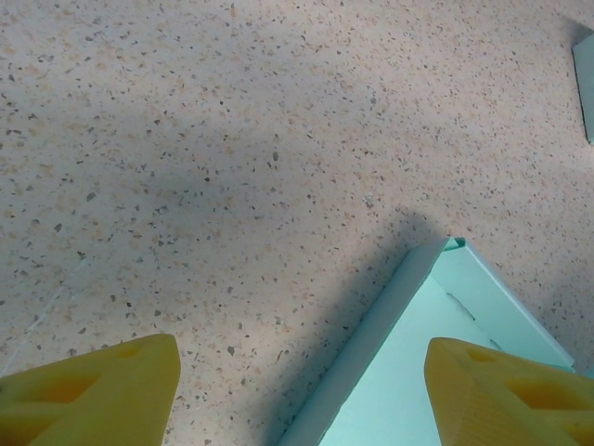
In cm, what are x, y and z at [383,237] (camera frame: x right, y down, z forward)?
(5.3, 0.9, 22.1)

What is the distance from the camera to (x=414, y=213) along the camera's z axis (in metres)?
0.234

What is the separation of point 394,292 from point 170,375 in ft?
0.450

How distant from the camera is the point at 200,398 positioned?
0.164 meters

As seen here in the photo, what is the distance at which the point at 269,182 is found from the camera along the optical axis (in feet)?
0.656

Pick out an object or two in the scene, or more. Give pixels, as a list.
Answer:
- box (418, 372)

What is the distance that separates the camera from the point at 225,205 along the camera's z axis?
188mm

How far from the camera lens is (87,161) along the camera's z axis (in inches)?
6.58

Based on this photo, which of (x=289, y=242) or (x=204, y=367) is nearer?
(x=204, y=367)

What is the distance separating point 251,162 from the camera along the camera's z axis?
19.8 cm

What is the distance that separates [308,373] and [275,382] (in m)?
0.018

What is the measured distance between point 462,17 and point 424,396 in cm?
29.3

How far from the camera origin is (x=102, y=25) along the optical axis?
0.601 ft

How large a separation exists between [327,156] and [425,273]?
88mm

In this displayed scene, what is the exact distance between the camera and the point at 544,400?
7.0 cm

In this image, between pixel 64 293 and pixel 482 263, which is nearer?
pixel 64 293

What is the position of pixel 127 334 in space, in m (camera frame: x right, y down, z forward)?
(-0.075, 0.050, 0.158)

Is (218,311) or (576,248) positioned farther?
(576,248)
